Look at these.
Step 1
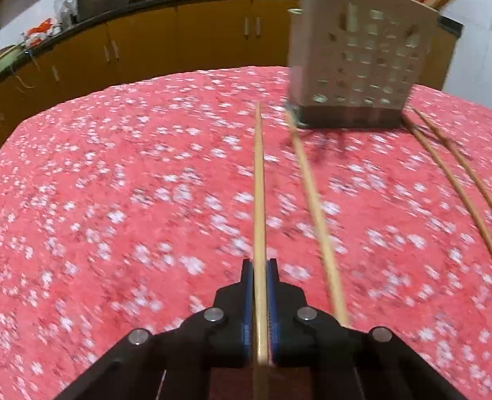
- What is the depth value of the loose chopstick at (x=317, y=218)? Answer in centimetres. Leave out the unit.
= 14.7
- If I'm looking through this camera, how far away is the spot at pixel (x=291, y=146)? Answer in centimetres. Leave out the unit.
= 19.9
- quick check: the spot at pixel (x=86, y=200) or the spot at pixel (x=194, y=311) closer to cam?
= spot at pixel (x=194, y=311)
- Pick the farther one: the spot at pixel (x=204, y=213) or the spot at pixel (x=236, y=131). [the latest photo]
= spot at pixel (x=236, y=131)
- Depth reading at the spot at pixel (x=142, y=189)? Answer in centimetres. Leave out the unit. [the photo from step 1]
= 17.2
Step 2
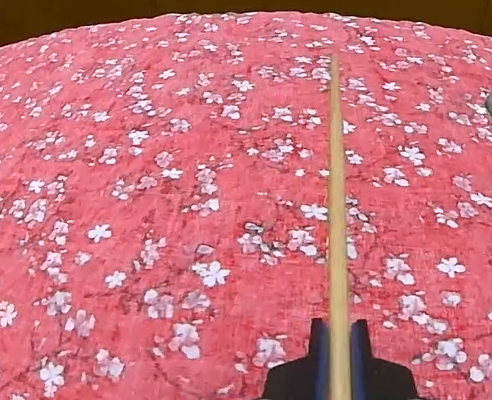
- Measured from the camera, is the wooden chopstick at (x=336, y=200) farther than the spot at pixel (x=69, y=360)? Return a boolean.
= True
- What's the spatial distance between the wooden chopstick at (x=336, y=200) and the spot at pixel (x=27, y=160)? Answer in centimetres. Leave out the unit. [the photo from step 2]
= 17.8
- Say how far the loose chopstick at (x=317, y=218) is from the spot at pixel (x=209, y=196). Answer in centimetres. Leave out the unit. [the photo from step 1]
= 7.3
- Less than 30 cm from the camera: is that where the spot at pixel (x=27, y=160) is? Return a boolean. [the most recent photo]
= True
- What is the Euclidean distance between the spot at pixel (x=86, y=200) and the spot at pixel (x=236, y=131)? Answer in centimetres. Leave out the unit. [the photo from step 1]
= 14.3
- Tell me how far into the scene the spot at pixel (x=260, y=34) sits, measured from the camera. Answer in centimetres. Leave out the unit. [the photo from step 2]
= 28.9
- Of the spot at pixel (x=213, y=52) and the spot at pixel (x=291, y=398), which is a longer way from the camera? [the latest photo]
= spot at pixel (x=213, y=52)
